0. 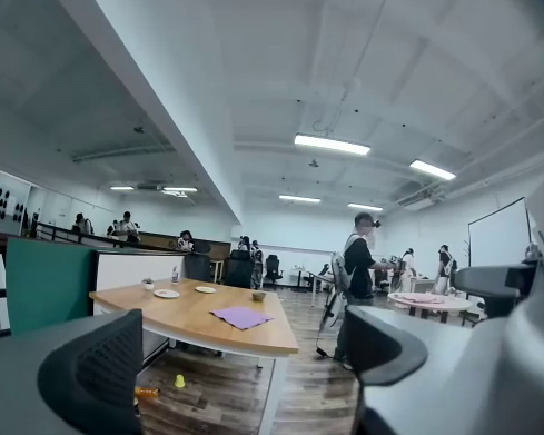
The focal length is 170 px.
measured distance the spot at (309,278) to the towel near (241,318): 510cm.
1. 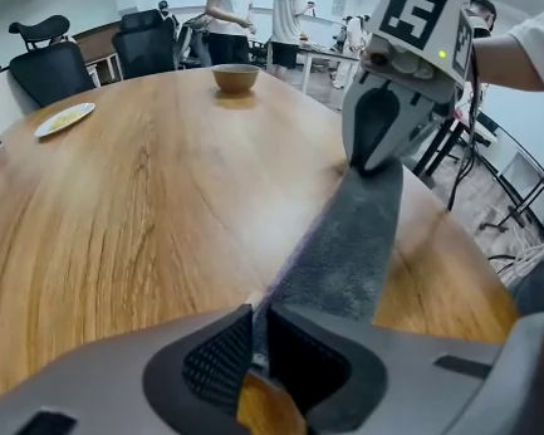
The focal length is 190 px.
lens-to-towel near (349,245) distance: 15cm.
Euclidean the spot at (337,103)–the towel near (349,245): 329cm.
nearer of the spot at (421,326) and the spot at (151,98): The spot at (421,326).
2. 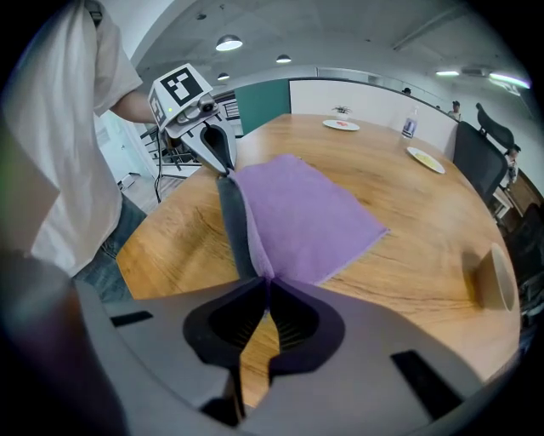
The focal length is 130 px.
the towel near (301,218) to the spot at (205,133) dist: 23cm.
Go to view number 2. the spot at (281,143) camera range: 34cm.
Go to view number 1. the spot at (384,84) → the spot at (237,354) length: 26cm.
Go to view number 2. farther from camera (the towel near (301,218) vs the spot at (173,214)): The spot at (173,214).
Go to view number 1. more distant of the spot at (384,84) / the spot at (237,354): The spot at (384,84).
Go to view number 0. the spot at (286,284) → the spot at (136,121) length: 611cm.
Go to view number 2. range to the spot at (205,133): 20cm.
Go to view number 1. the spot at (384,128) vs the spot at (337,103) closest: The spot at (384,128).
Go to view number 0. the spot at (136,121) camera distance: 253cm.
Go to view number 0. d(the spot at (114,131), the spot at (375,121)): 546cm.
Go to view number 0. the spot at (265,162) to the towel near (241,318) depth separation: 353cm.
